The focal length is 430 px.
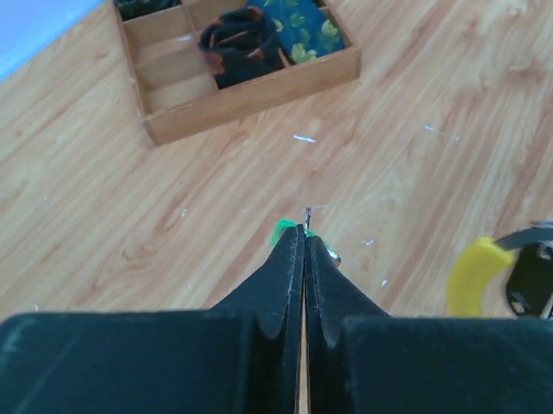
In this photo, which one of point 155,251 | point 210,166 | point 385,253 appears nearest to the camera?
point 385,253

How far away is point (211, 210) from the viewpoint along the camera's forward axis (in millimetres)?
463

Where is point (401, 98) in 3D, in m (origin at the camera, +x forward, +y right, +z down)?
(0.502, 0.149, -0.129)

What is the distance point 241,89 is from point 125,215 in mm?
186

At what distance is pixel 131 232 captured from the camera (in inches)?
18.22

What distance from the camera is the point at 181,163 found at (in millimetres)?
496

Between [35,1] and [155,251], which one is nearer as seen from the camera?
[155,251]

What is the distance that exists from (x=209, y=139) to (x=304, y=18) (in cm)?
18.8

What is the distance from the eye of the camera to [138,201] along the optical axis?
1.572ft

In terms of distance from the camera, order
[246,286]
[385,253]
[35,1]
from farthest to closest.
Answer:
1. [35,1]
2. [385,253]
3. [246,286]

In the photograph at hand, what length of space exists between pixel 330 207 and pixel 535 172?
0.22 m

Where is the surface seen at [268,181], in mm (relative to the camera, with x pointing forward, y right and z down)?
(471, -8, -28)

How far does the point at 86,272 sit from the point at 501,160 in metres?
0.45

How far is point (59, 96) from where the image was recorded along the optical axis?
573 mm

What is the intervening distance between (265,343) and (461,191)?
0.44 metres

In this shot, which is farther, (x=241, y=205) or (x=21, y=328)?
(x=241, y=205)

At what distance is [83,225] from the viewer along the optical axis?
0.47 meters

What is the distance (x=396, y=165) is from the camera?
0.46 m

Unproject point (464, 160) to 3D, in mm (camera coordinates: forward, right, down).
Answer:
(452, 203, -50)

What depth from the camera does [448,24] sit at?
55.2cm

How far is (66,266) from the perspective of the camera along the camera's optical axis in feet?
1.49

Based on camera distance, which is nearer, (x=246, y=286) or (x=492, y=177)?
(x=246, y=286)

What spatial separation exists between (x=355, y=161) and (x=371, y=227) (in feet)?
0.27
